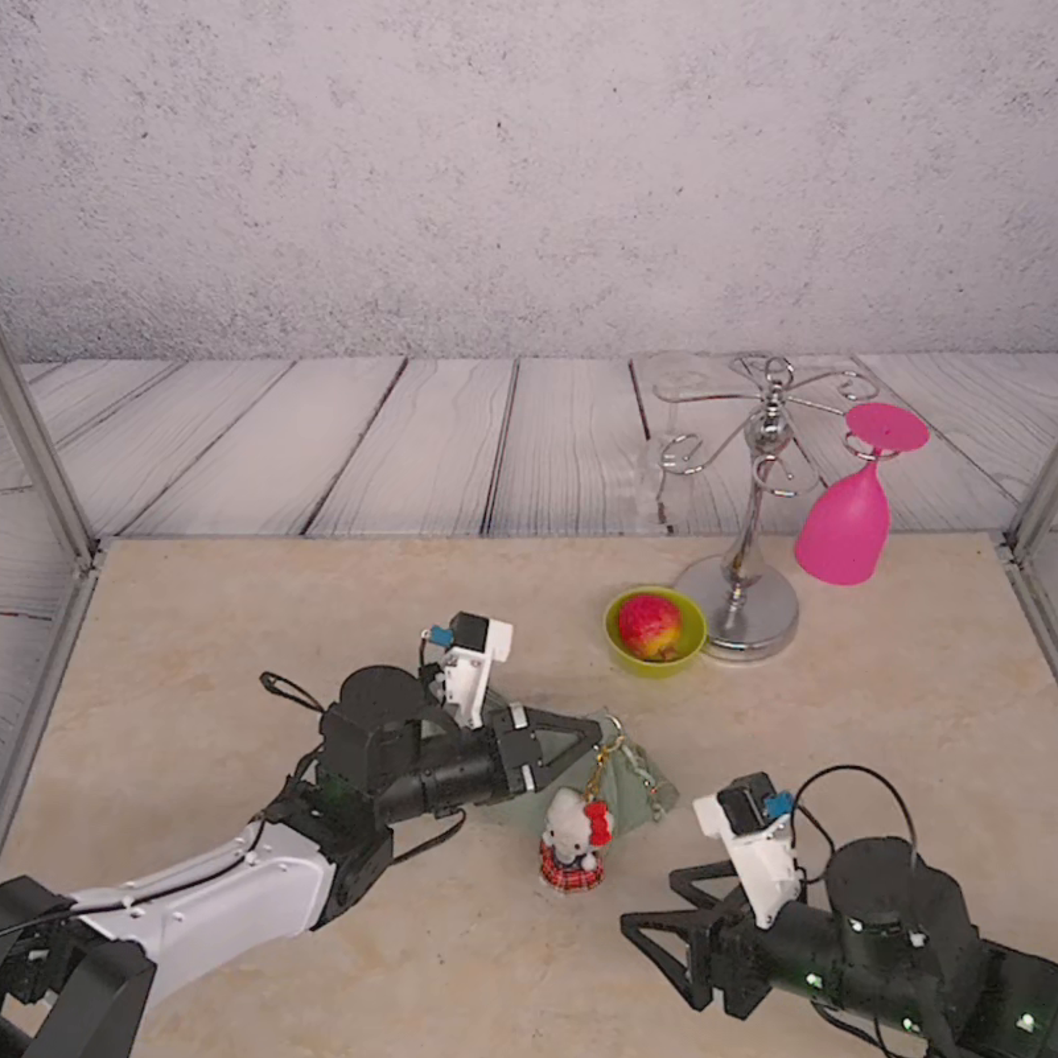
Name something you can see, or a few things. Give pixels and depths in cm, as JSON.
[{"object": "green bowl", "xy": [655, 633], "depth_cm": 106.8}, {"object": "silver glass rack stand", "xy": [741, 605], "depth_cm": 114.6}, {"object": "red apple", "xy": [650, 624], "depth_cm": 107.7}, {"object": "pink wine glass", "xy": [840, 535], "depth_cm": 99.1}]
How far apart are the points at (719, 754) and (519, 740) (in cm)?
36.8
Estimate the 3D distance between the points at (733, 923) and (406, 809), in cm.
23.8
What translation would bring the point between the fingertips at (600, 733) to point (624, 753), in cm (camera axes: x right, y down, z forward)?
2.1, 1.8, 1.6
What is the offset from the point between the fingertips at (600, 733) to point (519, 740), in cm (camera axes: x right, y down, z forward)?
-6.5, 0.0, -4.3
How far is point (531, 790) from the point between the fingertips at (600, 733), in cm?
8.4
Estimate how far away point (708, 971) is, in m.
0.634
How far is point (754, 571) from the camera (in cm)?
108.4
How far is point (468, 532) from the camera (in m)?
1.273
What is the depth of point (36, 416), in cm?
112.1
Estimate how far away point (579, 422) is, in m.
1.142
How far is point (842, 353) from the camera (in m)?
1.073
